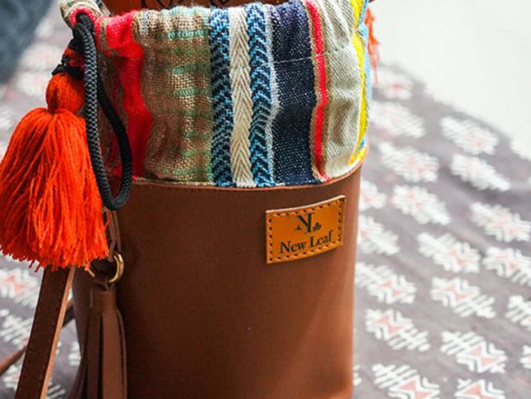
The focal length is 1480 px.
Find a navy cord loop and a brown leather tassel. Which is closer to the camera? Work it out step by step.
Navy cord loop: pixel (90, 115), depth: about 70.2 cm
Brown leather tassel: pixel (103, 376), depth: about 79.1 cm
Compare the depths: 70.2 < 79.1
Closer: navy cord loop
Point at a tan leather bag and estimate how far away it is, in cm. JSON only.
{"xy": [218, 328], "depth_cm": 76.2}
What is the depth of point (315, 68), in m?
0.702
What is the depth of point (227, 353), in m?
0.768
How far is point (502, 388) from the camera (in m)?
0.859
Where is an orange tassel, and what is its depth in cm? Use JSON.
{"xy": [46, 186], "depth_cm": 69.8}
